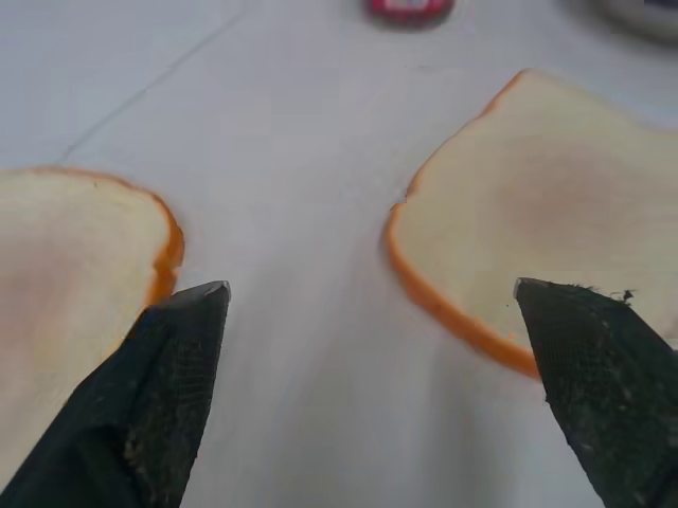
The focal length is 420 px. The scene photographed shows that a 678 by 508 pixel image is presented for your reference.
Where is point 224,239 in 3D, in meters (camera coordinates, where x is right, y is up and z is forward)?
(-0.046, 0.007, 0.167)

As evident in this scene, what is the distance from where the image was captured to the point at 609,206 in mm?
160

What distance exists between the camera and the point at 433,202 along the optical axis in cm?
16.2

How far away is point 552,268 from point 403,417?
0.240 feet

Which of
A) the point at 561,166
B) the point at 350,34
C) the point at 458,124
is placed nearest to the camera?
the point at 561,166

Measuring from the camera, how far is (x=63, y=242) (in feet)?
0.499

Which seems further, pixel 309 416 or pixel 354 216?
pixel 354 216

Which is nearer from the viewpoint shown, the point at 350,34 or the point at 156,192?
the point at 156,192

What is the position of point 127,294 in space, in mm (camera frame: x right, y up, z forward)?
(-72, -13, 141)

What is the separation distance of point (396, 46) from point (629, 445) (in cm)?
22.8

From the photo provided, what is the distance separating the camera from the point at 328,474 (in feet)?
0.396

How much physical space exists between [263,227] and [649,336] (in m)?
0.133

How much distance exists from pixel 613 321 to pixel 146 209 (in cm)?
15.3

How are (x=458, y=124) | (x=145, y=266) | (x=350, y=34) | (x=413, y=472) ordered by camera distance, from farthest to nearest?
(x=350, y=34) > (x=458, y=124) > (x=145, y=266) > (x=413, y=472)

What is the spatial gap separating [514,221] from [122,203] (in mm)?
150

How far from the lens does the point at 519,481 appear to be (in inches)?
4.62

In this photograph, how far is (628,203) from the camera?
161 mm

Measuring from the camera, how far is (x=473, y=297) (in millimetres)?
140

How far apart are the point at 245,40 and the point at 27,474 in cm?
24.4

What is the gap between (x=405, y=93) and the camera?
0.212 metres

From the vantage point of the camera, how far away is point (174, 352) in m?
0.070

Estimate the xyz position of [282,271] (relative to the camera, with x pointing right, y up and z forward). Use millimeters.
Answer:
(-21, -5, 158)

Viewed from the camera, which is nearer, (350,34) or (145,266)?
(145,266)
